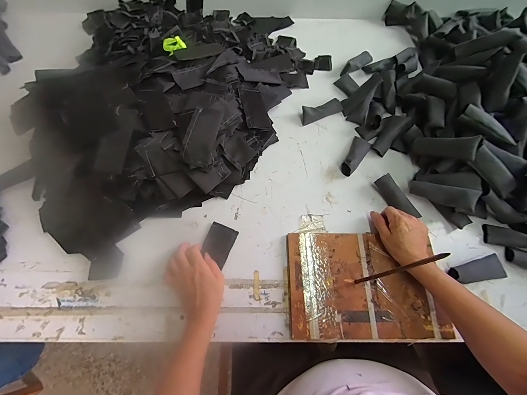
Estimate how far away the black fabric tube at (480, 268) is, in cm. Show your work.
Opposite edges: (454, 279), (501, 263)
Real span: about 9.1 cm
Apparent span = sqrt((501 - 454)^2 + (279 - 263)^2) = 50 px
Focal length: about 240 px
Depth = focal length * real span / apparent span = 240 * 9.1 / 50 = 43.7 cm
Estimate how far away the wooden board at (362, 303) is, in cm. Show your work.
Opposite edges: (289, 325), (452, 325)
Real span: about 29.2 cm
Apparent span = 452 - 289 = 163 px
Depth = focal length * real span / apparent span = 240 * 29.2 / 163 = 43.0 cm
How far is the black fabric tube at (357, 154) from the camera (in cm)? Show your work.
Opposite edges: (363, 139), (345, 176)
Real span: about 9.1 cm
Apparent span = sqrt((363 - 345)^2 + (176 - 139)^2) = 41 px
Depth = focal length * real span / apparent span = 240 * 9.1 / 41 = 53.3 cm
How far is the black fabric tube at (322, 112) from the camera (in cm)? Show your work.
Opposite edges: (301, 118), (341, 103)
Real span: about 10.2 cm
Apparent span = sqrt((341 - 301)^2 + (118 - 103)^2) = 43 px
Depth = focal length * real span / apparent span = 240 * 10.2 / 43 = 56.9 cm
